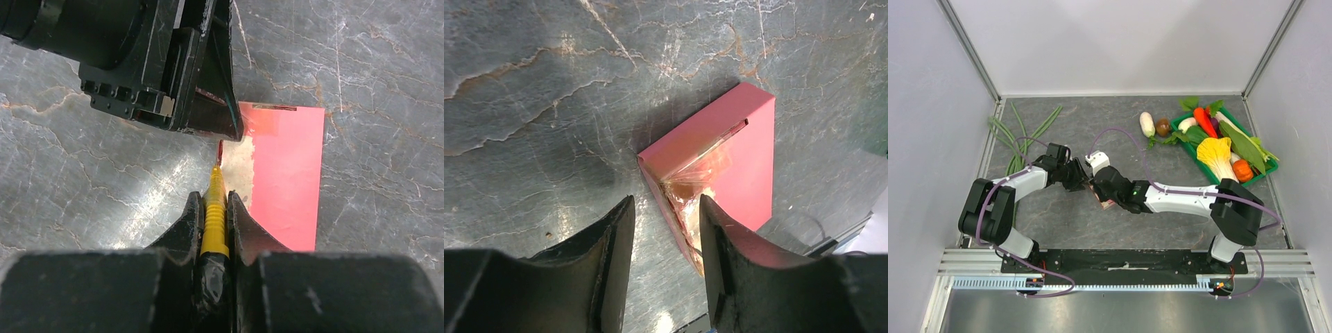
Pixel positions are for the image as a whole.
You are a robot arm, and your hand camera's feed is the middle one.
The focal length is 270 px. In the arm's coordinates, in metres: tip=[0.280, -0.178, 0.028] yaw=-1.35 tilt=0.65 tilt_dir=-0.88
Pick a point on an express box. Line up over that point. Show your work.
Express box: pixel (738, 156)
Spot straight below the gripper: (666, 202)
Gap right in the image ≈ 0.046 m
Gap up in the image ≈ 0.017 m
Image right, in the arm's axes = (cos(yaw), sin(yaw)) = (cos(-1.35), sin(-1.35)) = (0.219, -0.976)
Image up, in the arm's axes = (-sin(yaw), cos(yaw)) = (0.976, 0.219)
Move = gap right × image right + gap up × image up = 0.046 × (0.219, -0.976) + 0.017 × (0.976, 0.219) = (0.027, -0.041) m
New position = tip + move = (0.280, -0.178) + (0.027, -0.041) = (0.307, -0.219) m
Distance to move = √(0.027² + (-0.041)²) = 0.049 m
Already lined up (within 0.02 m)? 0.049 ≥ 0.02, so no
